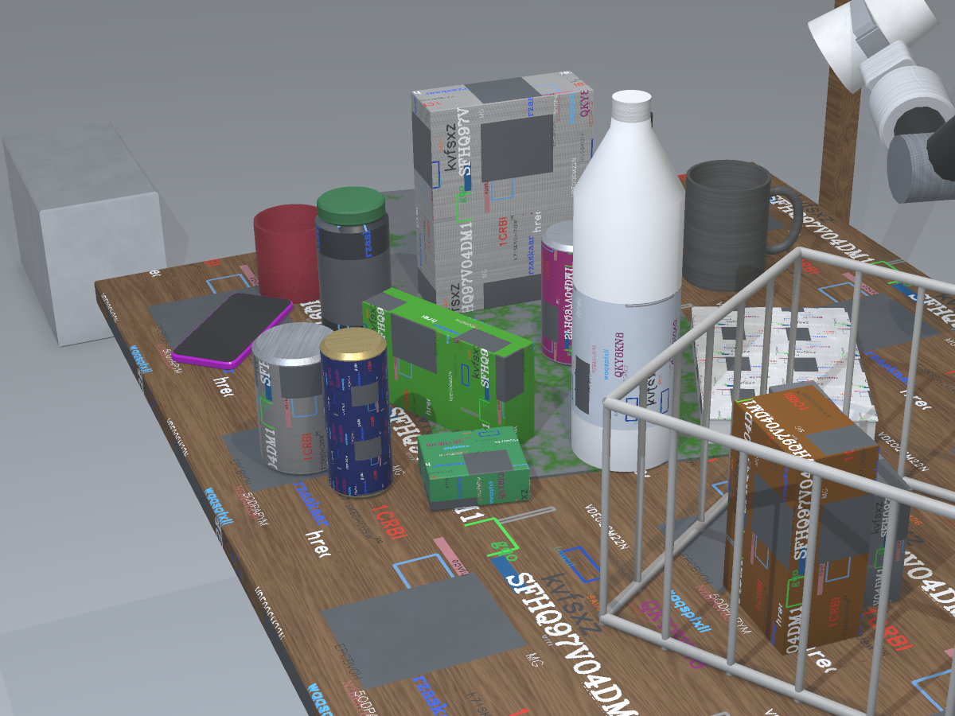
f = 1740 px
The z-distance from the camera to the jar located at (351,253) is 1.61 meters.
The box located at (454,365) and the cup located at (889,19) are 0.60 meters apart.
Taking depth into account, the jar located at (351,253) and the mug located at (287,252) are 0.13 meters apart.
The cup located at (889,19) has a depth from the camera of 1.72 meters.
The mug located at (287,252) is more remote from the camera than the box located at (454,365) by 0.24 meters.
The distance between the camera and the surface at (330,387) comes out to 1.37 meters.
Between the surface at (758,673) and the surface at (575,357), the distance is 0.34 meters.
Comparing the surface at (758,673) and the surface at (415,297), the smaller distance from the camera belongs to the surface at (758,673).
